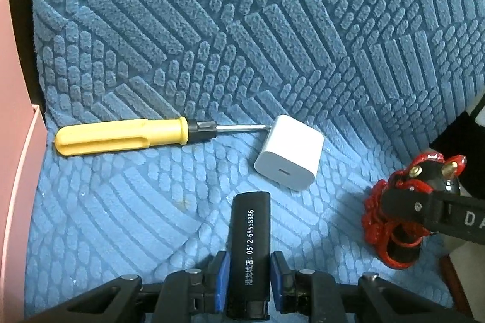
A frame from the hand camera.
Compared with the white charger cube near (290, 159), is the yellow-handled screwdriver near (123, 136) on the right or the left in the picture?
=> left
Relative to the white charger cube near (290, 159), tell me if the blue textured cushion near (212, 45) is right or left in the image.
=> left
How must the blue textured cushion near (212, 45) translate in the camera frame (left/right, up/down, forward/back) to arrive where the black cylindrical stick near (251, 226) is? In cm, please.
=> right 2.3 cm, down 10.7 cm, forward 0.8 cm
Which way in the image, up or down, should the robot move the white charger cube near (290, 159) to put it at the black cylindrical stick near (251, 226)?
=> down
